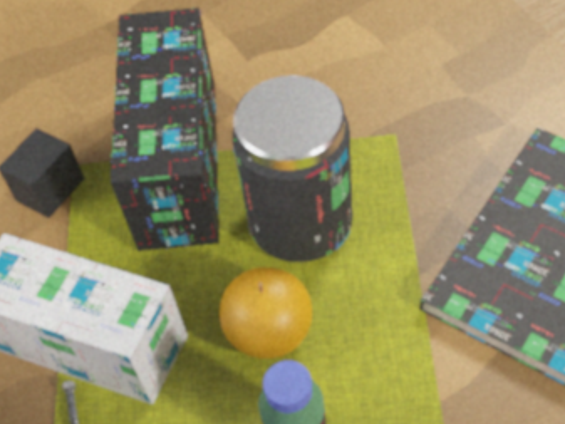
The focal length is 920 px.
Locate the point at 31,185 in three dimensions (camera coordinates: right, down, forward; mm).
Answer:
(-202, -21, 757)

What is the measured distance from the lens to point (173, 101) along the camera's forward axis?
2.404ft

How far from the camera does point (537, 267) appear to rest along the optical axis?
27.93 inches

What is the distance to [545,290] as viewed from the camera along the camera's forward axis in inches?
27.43

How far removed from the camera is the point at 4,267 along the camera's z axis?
67.5 cm

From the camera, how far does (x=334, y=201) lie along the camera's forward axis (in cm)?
69.4

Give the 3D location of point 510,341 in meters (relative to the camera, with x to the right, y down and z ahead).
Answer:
(0.170, 0.096, 0.675)

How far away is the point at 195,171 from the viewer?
0.690 metres

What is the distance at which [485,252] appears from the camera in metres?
0.721

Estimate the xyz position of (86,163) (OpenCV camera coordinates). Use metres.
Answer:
(-0.172, -0.042, 0.827)

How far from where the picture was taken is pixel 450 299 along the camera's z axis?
0.700 metres

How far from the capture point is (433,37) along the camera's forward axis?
88.6 cm
